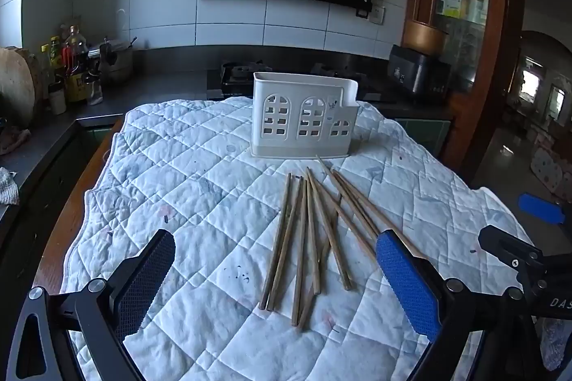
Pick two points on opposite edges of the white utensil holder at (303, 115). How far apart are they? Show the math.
Physical size ≈ 15.7 cm
Opposite edges: (303, 158), (306, 74)
Apparent size = √((306 - 303)² + (158 - 74)²) = 84 px
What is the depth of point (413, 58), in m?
0.944
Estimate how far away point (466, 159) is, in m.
1.013
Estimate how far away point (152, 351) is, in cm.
16.1
